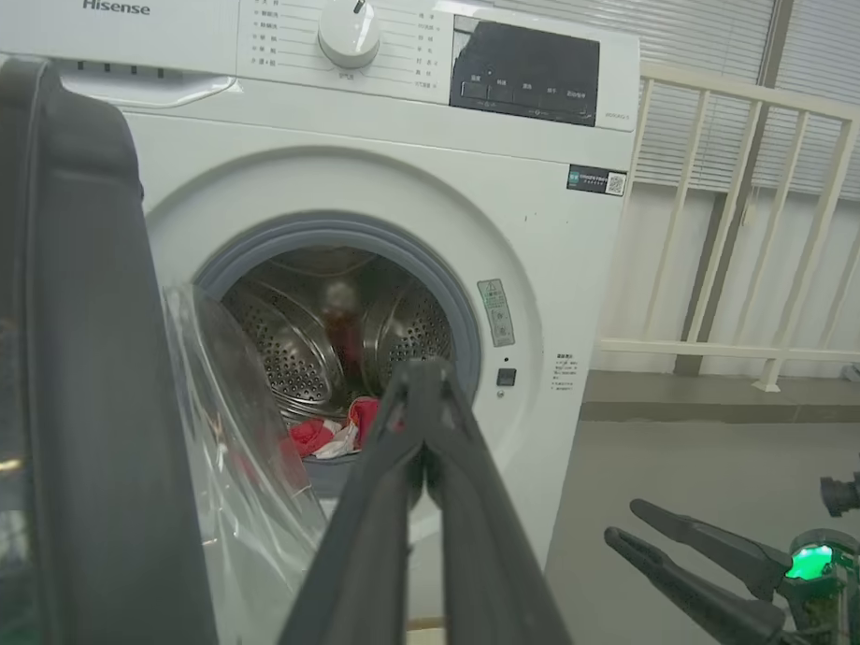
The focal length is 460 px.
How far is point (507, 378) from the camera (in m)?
0.540
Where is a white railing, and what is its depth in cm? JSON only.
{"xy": [714, 87], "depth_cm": 135.9}
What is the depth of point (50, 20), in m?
0.355
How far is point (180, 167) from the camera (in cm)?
40.4
